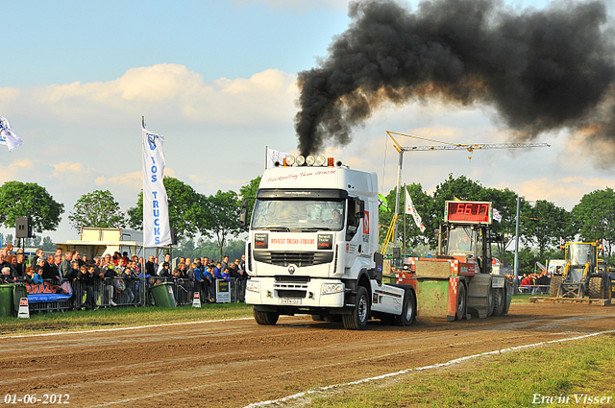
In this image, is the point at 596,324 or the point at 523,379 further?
the point at 596,324

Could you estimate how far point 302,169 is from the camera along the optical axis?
16.1m

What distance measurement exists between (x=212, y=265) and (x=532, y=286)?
32487 millimetres

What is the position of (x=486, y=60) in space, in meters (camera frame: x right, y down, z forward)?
(5.10, -4.07, 19.23)

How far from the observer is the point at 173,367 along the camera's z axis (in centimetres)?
957

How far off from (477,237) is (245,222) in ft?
35.5

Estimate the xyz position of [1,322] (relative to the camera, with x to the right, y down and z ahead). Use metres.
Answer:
(-7.22, 2.79, 15.95)

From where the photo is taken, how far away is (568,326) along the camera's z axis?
19.4m

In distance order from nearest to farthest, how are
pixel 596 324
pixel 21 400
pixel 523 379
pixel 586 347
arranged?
pixel 21 400 → pixel 523 379 → pixel 586 347 → pixel 596 324

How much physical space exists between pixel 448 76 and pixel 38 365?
1437 centimetres

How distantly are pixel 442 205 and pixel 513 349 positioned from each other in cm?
6837

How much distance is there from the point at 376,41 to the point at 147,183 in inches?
350

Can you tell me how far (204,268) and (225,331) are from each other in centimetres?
1041

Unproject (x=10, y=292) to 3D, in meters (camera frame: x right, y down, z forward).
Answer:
(-7.54, 2.24, 17.16)

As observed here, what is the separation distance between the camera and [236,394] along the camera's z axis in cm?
768

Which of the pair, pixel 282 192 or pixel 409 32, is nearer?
pixel 282 192

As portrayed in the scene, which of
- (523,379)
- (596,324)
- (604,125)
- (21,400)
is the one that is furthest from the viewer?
(596,324)

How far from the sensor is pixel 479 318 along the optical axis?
73.0 feet

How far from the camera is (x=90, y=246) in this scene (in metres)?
46.8

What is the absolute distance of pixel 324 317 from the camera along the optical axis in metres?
19.3

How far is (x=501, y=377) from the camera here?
30.3ft

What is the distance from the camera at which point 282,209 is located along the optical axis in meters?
15.6
